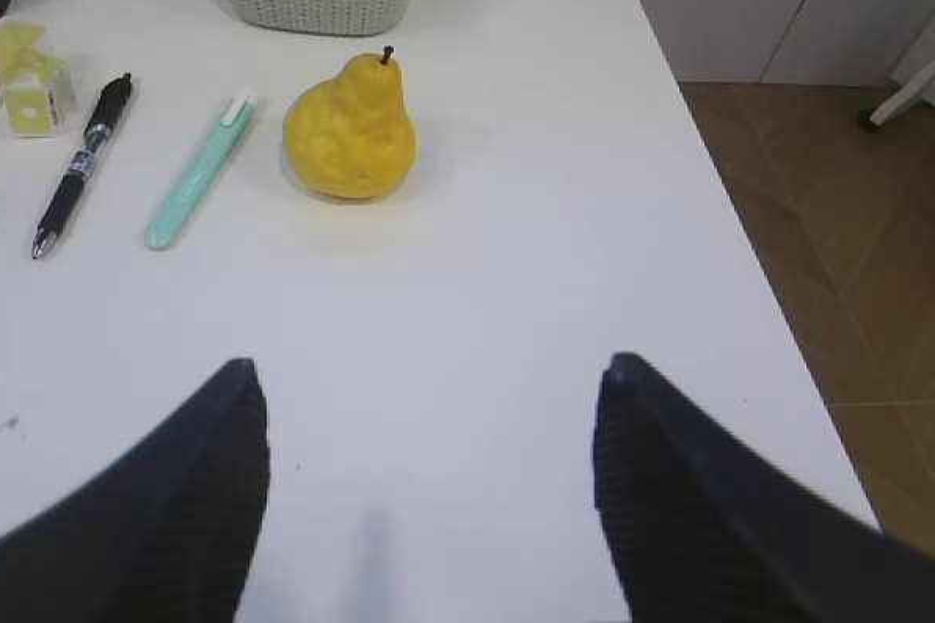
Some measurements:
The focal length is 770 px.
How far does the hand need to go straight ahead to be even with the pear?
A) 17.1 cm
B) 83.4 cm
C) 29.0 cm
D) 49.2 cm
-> C
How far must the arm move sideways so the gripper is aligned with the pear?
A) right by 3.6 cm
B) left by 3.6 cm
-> B
